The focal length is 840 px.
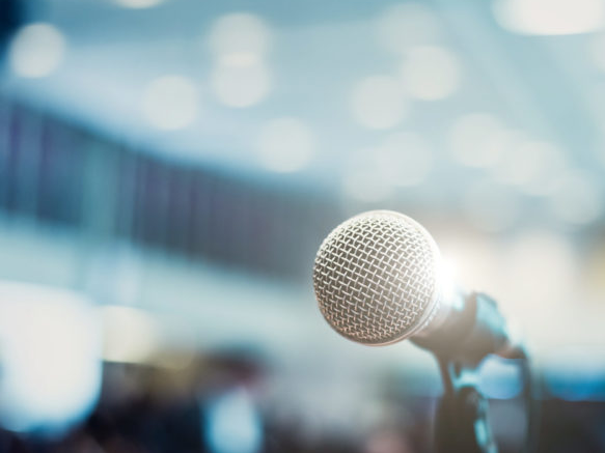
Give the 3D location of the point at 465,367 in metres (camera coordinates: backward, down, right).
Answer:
(-1.06, 0.18, 0.20)

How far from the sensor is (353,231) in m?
0.98

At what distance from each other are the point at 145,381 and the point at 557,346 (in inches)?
263

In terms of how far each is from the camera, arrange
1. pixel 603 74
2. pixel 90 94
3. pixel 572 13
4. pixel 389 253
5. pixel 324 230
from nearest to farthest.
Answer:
pixel 389 253, pixel 572 13, pixel 603 74, pixel 90 94, pixel 324 230

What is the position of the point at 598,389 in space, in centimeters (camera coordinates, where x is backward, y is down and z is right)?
(-1305, 252, 458)

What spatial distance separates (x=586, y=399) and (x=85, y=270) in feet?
25.1

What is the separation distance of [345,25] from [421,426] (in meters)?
3.68

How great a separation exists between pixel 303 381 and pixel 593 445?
7.86m

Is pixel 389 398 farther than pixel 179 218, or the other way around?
pixel 389 398

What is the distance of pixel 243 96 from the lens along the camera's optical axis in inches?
354

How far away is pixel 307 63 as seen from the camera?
8.02 m

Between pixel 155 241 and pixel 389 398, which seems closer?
pixel 155 241

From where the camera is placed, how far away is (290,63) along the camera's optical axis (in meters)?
8.02

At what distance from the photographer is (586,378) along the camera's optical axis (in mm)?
13320

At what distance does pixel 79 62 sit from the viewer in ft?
26.7

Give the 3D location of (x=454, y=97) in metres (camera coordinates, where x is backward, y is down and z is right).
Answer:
(-8.74, -1.33, 1.57)

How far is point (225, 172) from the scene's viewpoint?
12623 mm

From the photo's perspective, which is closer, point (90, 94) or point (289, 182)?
point (90, 94)

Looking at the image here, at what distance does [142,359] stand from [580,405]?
6.45m

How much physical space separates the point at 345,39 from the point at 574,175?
5141mm

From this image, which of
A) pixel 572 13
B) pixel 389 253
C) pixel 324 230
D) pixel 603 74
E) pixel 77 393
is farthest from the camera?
pixel 324 230

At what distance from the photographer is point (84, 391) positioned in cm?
1132

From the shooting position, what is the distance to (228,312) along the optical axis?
13.5 m
